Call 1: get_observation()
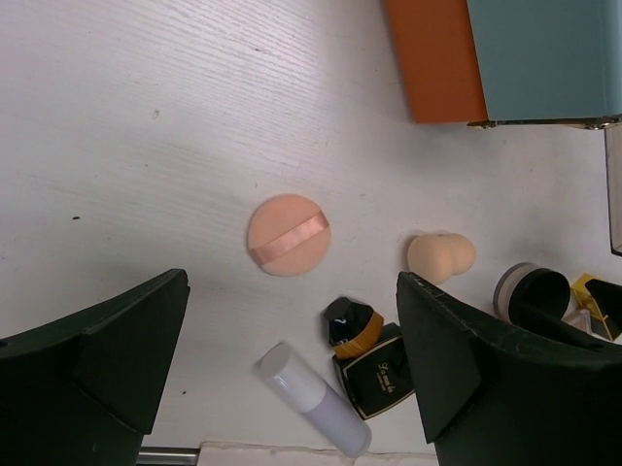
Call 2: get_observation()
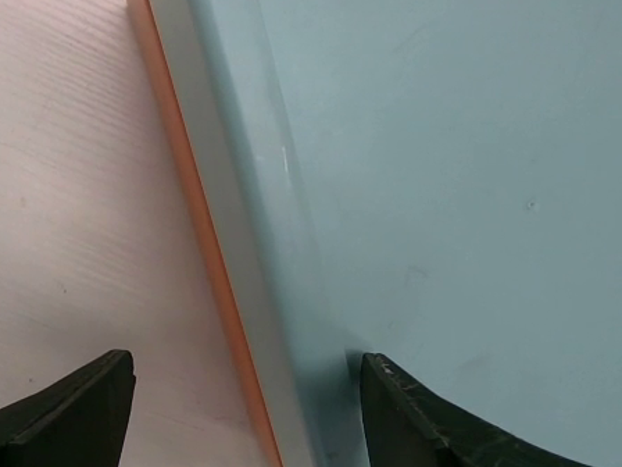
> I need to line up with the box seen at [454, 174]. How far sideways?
Right: 5.6 cm.
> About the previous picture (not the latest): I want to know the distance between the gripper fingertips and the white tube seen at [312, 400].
Roughly 17.3 cm.
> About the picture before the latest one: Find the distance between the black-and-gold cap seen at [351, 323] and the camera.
Roughly 28.5 cm.
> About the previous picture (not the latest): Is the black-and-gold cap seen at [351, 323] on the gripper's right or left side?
Right.
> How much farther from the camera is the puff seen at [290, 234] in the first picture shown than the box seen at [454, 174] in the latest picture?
12.3 cm.
